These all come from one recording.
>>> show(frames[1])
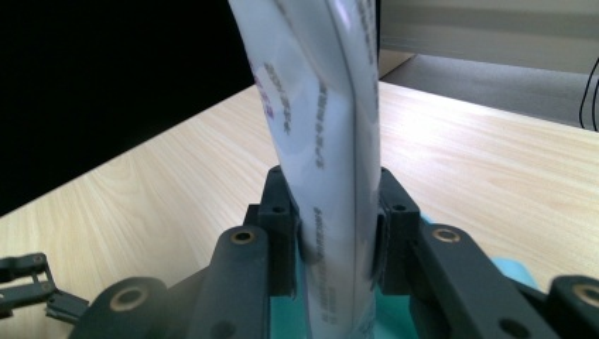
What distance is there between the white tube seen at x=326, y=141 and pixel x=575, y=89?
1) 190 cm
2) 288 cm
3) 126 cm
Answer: 1
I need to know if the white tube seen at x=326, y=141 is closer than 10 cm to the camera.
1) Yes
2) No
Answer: 1
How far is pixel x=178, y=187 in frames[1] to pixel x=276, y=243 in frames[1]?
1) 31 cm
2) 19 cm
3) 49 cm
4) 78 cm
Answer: 1
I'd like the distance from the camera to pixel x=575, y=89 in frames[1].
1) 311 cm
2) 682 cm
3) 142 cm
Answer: 3
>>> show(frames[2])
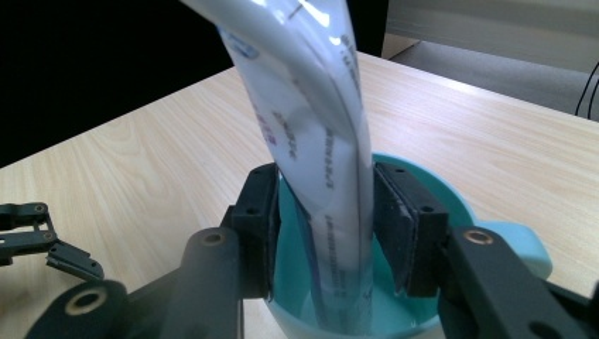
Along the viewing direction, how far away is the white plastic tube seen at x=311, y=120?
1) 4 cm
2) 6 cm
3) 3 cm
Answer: 2
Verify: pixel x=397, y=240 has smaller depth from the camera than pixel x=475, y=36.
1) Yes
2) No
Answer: 1
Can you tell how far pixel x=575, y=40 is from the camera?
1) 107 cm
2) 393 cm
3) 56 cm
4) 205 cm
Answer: 1
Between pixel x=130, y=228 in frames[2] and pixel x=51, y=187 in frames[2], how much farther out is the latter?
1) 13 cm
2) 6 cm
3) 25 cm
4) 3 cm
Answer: 2
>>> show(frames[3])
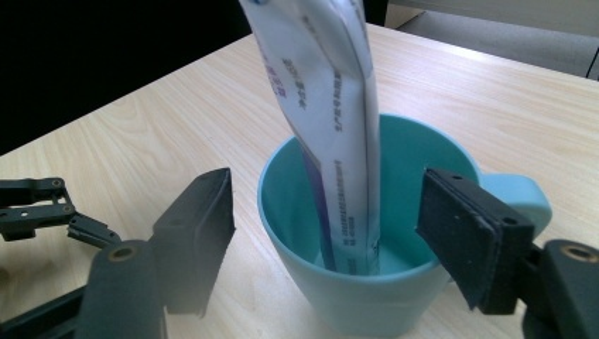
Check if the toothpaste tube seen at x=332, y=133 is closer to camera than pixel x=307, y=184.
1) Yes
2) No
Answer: 1
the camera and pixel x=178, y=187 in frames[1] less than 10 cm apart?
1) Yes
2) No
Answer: 2
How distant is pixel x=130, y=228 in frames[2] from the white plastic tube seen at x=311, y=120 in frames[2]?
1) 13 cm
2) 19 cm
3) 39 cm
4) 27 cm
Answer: 4
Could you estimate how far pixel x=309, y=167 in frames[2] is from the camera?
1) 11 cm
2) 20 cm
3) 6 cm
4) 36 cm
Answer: 3
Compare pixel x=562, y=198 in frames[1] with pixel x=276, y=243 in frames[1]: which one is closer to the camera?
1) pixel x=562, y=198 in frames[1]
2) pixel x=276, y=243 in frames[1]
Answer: 2
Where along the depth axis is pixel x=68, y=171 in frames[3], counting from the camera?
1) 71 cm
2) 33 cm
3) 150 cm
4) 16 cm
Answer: 2
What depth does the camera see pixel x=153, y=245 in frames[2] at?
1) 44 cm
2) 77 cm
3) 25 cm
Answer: 3
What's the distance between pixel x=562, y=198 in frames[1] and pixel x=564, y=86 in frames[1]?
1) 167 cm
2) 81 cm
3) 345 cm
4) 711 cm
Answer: 1
